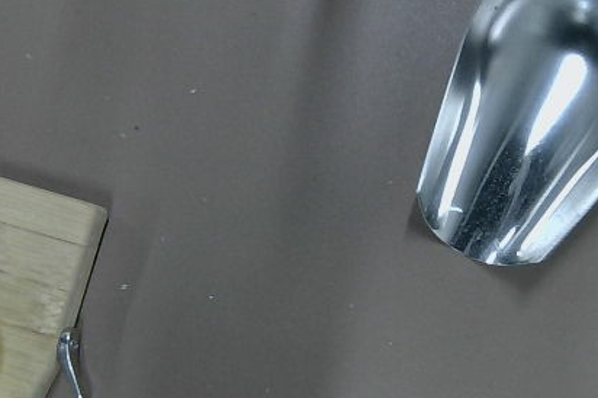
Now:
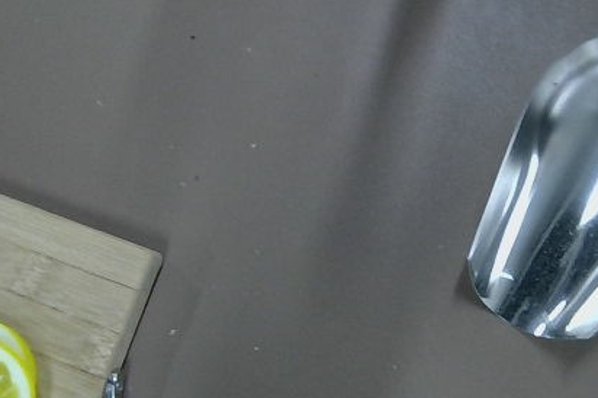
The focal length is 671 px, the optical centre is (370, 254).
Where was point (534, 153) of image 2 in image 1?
[477, 81]
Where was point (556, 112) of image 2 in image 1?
[497, 37]
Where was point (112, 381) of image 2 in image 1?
[65, 339]
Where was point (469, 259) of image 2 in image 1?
[418, 193]
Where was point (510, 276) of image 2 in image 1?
[458, 209]
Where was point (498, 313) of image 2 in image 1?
[451, 244]
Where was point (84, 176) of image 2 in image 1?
[19, 133]
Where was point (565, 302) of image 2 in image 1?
[515, 229]
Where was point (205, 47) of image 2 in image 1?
out of view
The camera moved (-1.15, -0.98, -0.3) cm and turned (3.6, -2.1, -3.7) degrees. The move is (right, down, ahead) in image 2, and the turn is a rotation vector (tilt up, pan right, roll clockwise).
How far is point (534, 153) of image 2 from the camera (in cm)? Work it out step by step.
In image 1: (477, 81)
Lens distortion: small
Without the rotation = (477, 81) rotated by (-3.6, 2.1, 3.7) degrees = (510, 132)
Shift in x = 510 - 534 = -24 px
Pixels from centre = 510 - 370 = 140 px
Depth = (focal length × move right - pixels from centre × move ahead) / shift = (671 × (-1.15) - 140 × (-0.3)) / (-24) = (-771.65 - (-42)) / (-24) = -729.65 / (-24) = 30.4 cm
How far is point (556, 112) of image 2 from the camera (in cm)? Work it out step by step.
In image 1: (497, 37)
Lens distortion: small
Without the rotation = (497, 37) rotated by (-3.6, 2.1, 3.7) degrees = (532, 90)
Shift in x = 532 - 556 = -24 px
Pixels from centre = 532 - 370 = 162 px
Depth = (focal length × move right - pixels from centre × move ahead) / shift = (671 × (-1.15) - 162 × (-0.3)) / (-24) = (-771.65 - (-48.6)) / (-24) = -723.05 / (-24) = 30.1 cm
